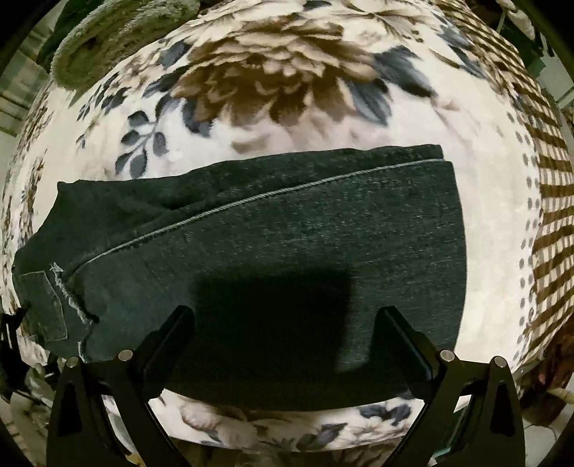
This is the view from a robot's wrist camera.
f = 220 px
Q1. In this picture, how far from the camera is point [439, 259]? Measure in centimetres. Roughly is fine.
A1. 10 centimetres

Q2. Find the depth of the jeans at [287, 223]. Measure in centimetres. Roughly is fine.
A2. 11 centimetres

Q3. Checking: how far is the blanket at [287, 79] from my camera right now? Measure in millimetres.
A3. 125 millimetres

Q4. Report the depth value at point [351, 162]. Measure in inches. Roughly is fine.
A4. 4 inches

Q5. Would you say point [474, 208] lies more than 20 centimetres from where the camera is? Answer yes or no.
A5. no

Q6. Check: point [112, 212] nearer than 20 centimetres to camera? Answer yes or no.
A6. yes

